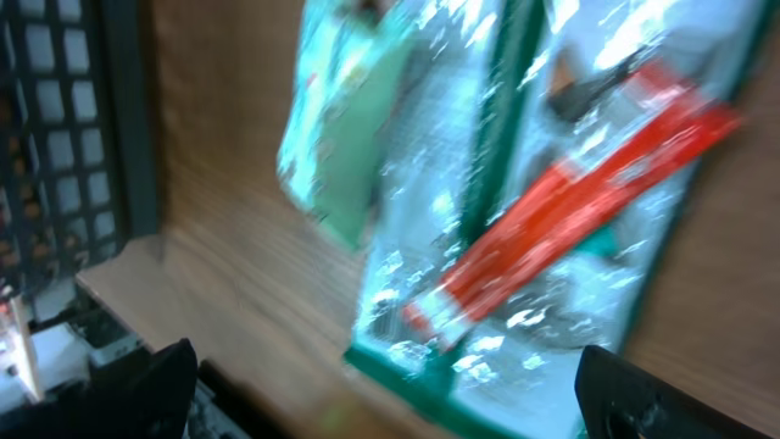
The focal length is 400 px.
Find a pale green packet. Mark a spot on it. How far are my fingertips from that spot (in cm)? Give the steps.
Where the fingertips would meet: at (385, 363), depth ≈ 9.5 cm
Pale green packet: at (354, 50), depth ≈ 16.1 cm
Forward = object depth − fingertip depth = 16.1 − 9.5 = 6.6 cm
Right of the fingertips ≈ -1.3 cm
Down from the fingertips ≈ -10.3 cm
Distance = √(forward² + right² + down²) = √(6.6² + (-1.3)² + (-10.3)²) = 12.3 cm
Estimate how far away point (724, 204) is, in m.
0.140
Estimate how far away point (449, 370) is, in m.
0.213
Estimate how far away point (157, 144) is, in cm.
36.1
